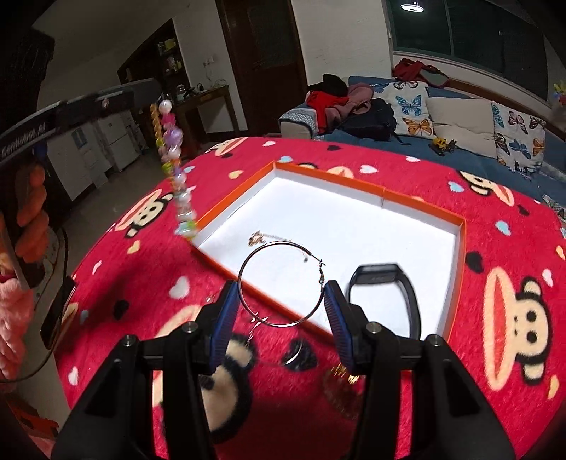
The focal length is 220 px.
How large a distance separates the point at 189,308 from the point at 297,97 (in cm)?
235.4

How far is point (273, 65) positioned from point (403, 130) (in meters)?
1.588

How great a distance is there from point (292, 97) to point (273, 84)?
0.877 ft

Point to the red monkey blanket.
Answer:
[512,219]

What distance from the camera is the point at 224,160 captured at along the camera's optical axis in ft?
1.564

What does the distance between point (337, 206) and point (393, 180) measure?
0.388 feet

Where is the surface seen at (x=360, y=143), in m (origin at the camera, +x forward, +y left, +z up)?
(1.161, -0.453, 0.519)

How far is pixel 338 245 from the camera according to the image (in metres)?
0.238

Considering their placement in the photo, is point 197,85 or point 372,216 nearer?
point 372,216

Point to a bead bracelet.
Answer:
(173, 155)

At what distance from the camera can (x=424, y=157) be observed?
978 mm

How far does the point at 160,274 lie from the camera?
253 mm

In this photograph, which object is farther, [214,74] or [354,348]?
[214,74]

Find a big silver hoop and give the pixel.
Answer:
(247, 262)

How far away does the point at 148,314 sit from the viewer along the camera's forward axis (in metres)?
0.208

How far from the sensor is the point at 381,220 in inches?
9.95

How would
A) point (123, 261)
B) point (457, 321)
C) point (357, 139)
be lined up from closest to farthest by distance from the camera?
1. point (457, 321)
2. point (123, 261)
3. point (357, 139)

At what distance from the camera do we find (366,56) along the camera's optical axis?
50.27 inches

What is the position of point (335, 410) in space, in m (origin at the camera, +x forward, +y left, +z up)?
(0.123, -0.040, -0.140)

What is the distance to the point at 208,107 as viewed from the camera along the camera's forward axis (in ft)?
7.901
